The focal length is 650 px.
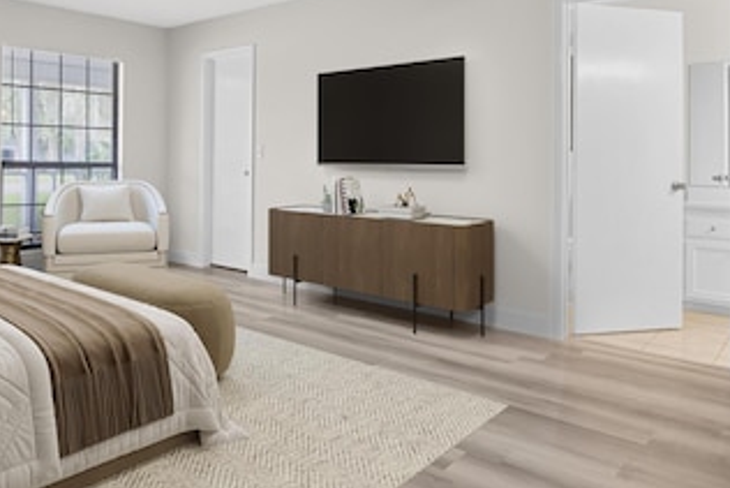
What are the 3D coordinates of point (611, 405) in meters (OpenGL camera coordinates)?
(1.09, -0.71, -3.26)

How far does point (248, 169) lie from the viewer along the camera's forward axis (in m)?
6.00

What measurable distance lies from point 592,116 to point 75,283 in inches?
128

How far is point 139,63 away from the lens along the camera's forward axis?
6.16m

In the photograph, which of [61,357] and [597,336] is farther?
[597,336]

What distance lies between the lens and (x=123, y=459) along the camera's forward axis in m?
2.29

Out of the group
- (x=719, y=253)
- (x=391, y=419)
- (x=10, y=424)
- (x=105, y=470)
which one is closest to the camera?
(x=10, y=424)

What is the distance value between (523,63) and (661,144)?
109cm

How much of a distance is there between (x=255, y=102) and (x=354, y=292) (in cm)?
205

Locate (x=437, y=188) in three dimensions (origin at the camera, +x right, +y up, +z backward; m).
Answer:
(0.49, 0.42, -4.76)

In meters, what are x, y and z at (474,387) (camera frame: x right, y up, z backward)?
(0.51, -0.68, -3.40)

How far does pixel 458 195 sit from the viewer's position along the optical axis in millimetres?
4655

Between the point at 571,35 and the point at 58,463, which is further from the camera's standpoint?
the point at 571,35

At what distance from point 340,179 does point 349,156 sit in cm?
24

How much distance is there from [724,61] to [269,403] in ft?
14.3

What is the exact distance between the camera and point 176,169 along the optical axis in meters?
6.51

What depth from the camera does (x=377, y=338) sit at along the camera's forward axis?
416 centimetres

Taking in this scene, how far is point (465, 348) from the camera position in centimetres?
409

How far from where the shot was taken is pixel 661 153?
4.57 m

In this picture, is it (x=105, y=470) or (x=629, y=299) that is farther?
(x=629, y=299)

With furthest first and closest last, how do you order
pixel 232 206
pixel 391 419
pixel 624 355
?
1. pixel 232 206
2. pixel 624 355
3. pixel 391 419

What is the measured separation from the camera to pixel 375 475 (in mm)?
2446

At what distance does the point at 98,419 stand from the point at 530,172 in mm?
3111
